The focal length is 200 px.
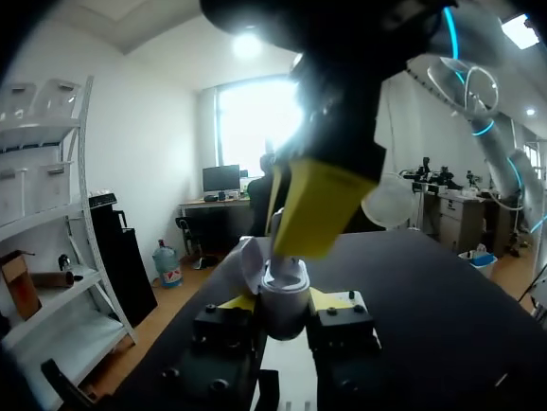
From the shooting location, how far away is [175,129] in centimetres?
231.4

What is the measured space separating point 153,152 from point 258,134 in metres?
1.497

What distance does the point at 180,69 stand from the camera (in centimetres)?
198.1

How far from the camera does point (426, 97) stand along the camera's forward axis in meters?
1.843

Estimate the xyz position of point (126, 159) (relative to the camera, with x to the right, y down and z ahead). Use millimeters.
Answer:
(-1466, -472, 1548)

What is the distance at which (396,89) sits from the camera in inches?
91.19

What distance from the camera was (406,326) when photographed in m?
0.210

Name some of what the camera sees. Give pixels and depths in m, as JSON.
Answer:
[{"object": "earbud case", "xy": [284, 288], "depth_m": 0.087}]

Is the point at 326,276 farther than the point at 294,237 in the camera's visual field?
Yes

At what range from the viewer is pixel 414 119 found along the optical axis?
2160 mm

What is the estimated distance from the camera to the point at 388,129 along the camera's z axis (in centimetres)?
246.4

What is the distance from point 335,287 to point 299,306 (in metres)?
0.321

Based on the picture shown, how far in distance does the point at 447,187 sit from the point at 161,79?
3.500 metres

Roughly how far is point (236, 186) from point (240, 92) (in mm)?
1494

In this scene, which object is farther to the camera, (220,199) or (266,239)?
(220,199)

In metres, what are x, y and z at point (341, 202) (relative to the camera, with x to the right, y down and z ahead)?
(0.021, -0.001, 0.060)

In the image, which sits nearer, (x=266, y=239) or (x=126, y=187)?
(x=266, y=239)

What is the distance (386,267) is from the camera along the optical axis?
0.403 m
